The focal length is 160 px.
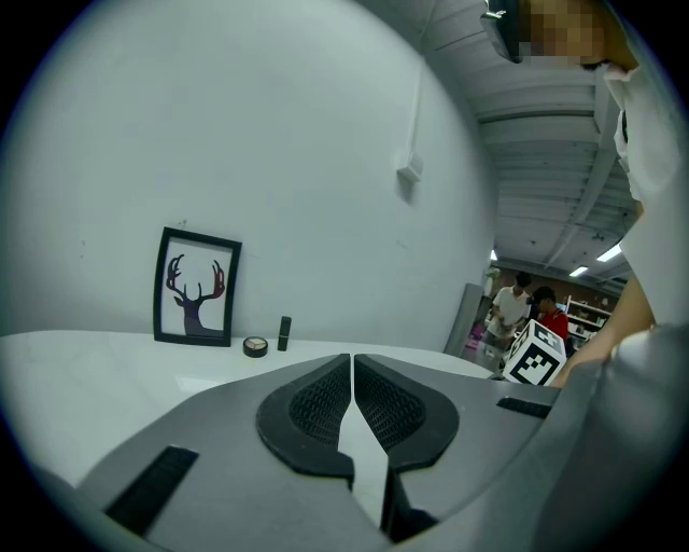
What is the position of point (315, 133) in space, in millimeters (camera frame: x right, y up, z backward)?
(-76, 339, -309)

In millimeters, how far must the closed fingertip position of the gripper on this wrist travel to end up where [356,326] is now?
412

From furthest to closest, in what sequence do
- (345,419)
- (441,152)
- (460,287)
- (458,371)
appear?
1. (460,287)
2. (441,152)
3. (458,371)
4. (345,419)

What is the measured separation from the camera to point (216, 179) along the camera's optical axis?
9.14 inches

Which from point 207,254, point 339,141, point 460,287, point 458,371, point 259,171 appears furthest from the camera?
point 460,287

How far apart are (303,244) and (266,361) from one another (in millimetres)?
257

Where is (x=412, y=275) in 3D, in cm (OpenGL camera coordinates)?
(26.0, 0.4, -63.2)

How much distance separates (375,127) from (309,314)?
1.888 feet

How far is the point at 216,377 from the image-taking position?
0.616 ft

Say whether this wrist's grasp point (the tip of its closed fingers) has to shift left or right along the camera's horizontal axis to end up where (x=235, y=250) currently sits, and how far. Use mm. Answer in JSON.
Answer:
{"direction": "left", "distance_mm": 222}

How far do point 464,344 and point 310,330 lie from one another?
4.000ft

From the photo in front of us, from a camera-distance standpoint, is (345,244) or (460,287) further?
(460,287)

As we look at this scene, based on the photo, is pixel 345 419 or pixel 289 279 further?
pixel 289 279

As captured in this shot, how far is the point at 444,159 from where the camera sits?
625 millimetres

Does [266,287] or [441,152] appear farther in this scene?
[441,152]

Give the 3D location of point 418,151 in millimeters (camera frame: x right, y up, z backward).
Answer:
(270, 483, -511)

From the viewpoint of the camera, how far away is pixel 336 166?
14.15 inches

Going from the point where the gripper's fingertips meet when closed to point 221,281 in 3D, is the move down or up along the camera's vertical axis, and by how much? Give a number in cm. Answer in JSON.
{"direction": "up", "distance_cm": 4.3}

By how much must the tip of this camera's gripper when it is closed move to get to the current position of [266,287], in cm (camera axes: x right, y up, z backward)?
(-18.6, 3.0, -22.2)

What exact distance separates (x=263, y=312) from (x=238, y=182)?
0.902ft

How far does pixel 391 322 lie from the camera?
2.016 feet

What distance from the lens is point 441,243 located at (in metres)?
0.731

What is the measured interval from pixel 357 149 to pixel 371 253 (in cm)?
30.1

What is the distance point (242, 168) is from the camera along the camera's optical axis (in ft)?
0.831

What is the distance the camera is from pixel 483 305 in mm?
1387

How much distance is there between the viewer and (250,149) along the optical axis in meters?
0.249

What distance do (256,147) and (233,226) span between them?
0.172m
